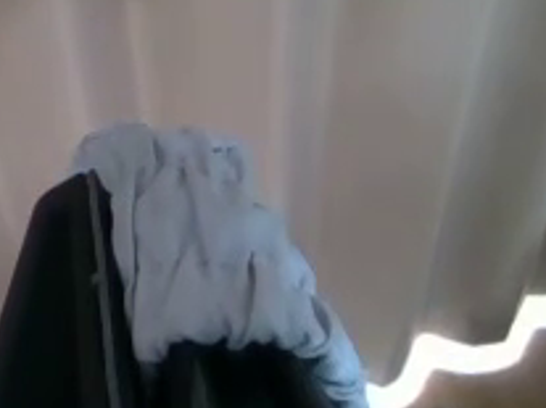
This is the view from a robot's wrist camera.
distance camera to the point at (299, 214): 1.02 m
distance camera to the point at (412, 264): 1.19 m
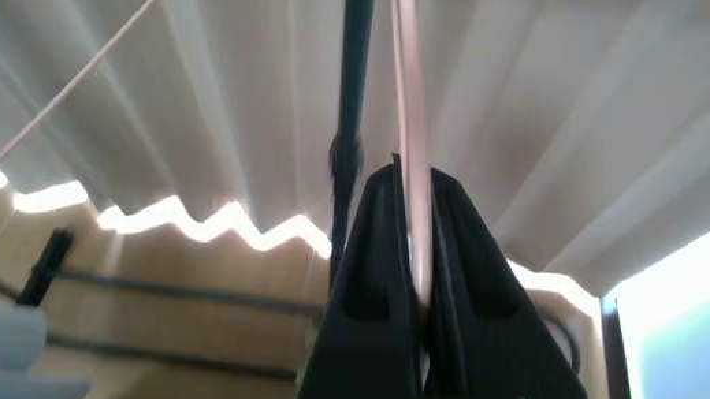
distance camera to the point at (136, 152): 1.01 m
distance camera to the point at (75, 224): 1.16 m
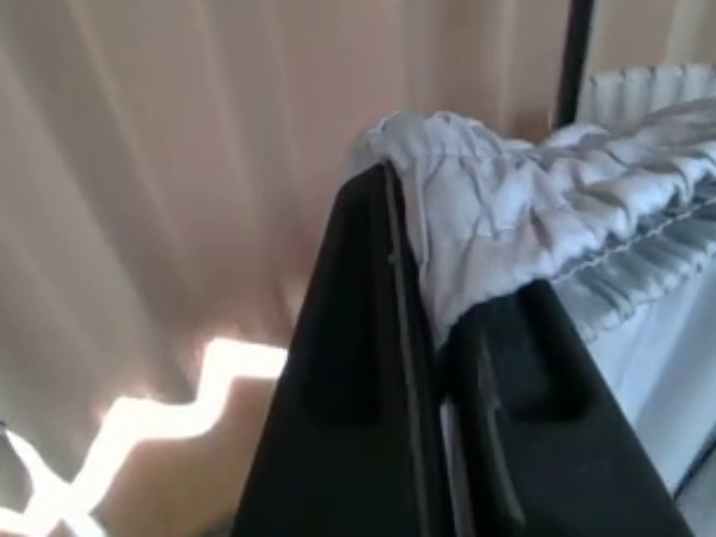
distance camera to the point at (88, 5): 0.73 m
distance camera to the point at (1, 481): 1.07 m
